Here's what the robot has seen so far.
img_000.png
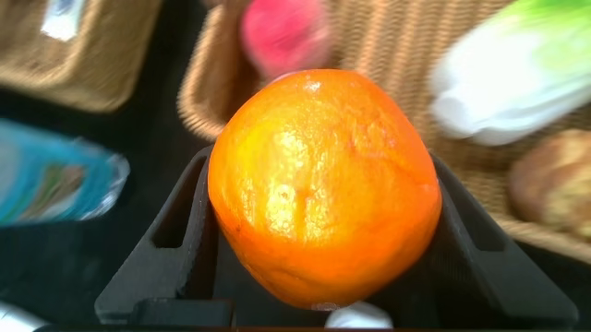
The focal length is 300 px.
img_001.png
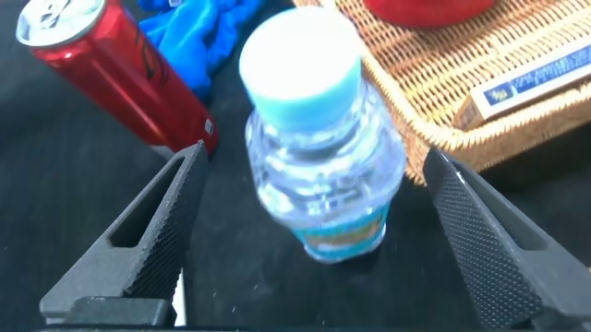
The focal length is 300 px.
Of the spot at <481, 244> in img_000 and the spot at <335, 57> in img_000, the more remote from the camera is the spot at <335, 57> in img_000.
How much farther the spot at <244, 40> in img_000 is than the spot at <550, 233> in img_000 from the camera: four centimetres.
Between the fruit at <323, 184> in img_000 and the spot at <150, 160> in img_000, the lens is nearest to the fruit at <323, 184> in img_000.
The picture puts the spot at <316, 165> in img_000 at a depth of eight centimetres.
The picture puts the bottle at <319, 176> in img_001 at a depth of ten centimetres.
